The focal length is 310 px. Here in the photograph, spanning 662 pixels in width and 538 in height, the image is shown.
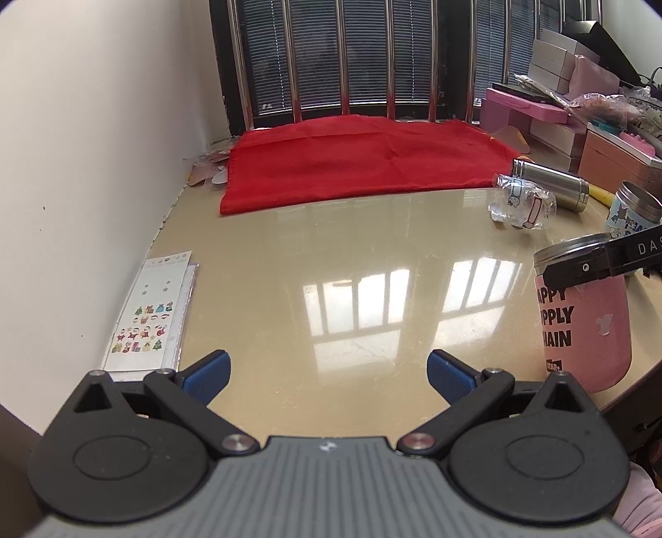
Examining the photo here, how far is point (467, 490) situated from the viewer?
0.042m

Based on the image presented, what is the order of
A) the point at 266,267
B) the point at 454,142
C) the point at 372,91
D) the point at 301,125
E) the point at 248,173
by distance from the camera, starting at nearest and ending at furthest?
the point at 266,267
the point at 248,173
the point at 454,142
the point at 301,125
the point at 372,91

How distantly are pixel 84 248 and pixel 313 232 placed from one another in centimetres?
28.1

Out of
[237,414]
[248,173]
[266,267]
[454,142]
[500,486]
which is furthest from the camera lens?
[454,142]

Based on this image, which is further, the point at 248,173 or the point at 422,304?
the point at 248,173

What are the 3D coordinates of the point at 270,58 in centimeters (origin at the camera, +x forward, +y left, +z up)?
(67.6, 16.2, 59.5)

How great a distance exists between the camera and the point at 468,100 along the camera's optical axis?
2.503 feet

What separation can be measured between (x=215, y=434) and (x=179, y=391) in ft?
0.083

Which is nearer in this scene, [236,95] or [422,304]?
[422,304]

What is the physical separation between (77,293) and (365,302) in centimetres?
29.3

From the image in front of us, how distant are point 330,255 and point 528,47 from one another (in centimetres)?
99.5

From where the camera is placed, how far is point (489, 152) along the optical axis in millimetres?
587

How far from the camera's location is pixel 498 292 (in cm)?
29.6

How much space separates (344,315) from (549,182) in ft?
1.365

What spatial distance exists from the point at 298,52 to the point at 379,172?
1.543ft

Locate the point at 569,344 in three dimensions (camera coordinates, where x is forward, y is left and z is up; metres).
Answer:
(0.167, -0.169, -0.048)

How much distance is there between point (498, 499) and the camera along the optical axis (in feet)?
0.124

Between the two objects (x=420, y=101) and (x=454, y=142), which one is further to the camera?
(x=420, y=101)

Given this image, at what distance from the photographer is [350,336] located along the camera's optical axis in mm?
272

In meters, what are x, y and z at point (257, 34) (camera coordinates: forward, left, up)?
(0.626, 0.195, 0.651)

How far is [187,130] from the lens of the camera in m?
0.602

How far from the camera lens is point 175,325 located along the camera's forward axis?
28.6cm

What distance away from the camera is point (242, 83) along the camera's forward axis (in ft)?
2.141
